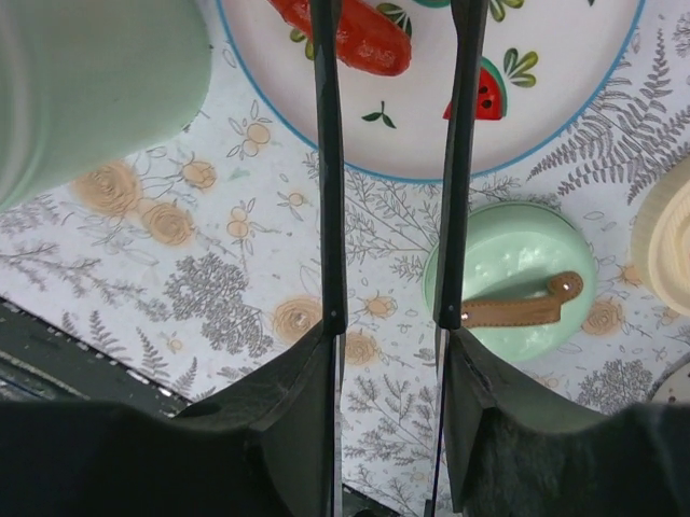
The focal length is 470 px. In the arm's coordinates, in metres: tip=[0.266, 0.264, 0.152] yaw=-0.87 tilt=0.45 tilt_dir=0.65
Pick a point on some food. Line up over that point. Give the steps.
Food: at (373, 42)
Going straight down, the gripper lands at: (386, 195)
Error right in the image ≈ -0.005 m
Error up in the image ≈ 0.084 m
Image right, in the arm's axes = (cos(yaw), sin(yaw)) = (cos(-0.87), sin(-0.87)) = (0.645, -0.764)
Image up, in the arm's axes = (-sin(yaw), cos(yaw)) = (0.764, 0.645)
Move = error right × image right + error up × image up = -0.005 × (0.645, -0.764) + 0.084 × (0.764, 0.645) = (0.061, 0.058) m
Goal = tip + move = (0.266, 0.264) + (0.061, 0.058) = (0.327, 0.322) m
Distance to move = √(0.061² + 0.058²) = 0.084 m
Lined up already (within 0.02 m)? 0.084 ≥ 0.02, so no
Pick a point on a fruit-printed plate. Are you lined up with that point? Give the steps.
Fruit-printed plate: at (554, 43)
Going straight down, the gripper lands at: (386, 195)
Error right in the image ≈ 0.088 m
Error up in the image ≈ 0.084 m
Image right, in the arm's axes = (cos(yaw), sin(yaw)) = (cos(-0.87), sin(-0.87)) = (0.645, -0.764)
Image up, in the arm's axes = (-sin(yaw), cos(yaw)) = (0.764, 0.645)
Move = error right × image right + error up × image up = 0.088 × (0.645, -0.764) + 0.084 × (0.764, 0.645) = (0.121, -0.013) m
Goal = tip + move = (0.266, 0.264) + (0.121, -0.013) = (0.387, 0.251) m
Distance to move = √(0.121² + (-0.013)²) = 0.122 m
Lined up (within 0.02 m)? 0.122 ≥ 0.02, so no
